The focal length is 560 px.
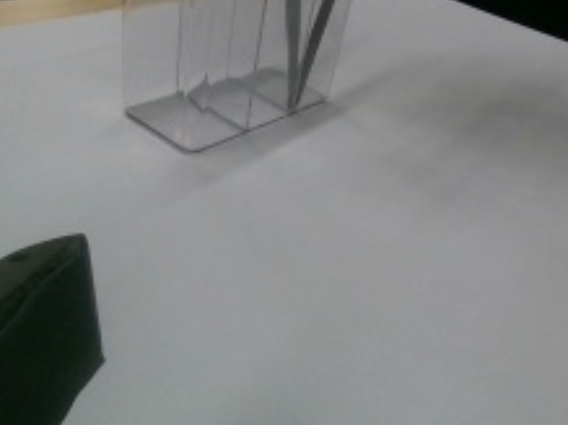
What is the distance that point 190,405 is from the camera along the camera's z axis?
18.1 cm

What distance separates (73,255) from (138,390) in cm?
11.6

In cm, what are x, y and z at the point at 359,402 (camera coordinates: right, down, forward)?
(2.6, 6.6, 19.2)

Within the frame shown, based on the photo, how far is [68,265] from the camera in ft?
0.259

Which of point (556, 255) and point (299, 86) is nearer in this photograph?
point (556, 255)

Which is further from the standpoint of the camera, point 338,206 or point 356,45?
point 356,45

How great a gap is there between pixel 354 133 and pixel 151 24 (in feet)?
0.448

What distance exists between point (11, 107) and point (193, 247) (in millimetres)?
144

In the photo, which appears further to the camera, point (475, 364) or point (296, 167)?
point (296, 167)

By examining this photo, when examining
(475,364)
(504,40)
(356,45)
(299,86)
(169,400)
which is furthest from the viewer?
(504,40)

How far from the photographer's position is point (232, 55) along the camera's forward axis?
0.279 m

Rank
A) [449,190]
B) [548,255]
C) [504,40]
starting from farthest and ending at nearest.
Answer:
[504,40] > [449,190] > [548,255]

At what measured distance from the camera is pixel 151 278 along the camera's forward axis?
0.731 ft

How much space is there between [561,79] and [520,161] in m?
0.194

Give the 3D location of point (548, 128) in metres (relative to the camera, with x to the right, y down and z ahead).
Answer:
(0.196, -0.062, 0.406)

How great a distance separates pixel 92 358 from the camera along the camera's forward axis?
0.085 m

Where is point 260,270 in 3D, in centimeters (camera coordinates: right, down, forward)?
(-1.0, 2.4, 23.6)

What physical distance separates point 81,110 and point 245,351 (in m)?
0.185

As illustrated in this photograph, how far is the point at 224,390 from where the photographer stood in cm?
18.8

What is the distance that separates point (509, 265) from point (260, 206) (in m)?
0.124

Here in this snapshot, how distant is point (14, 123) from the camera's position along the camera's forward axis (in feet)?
0.966

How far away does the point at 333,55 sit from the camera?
13.91 inches

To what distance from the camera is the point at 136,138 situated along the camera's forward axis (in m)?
0.302
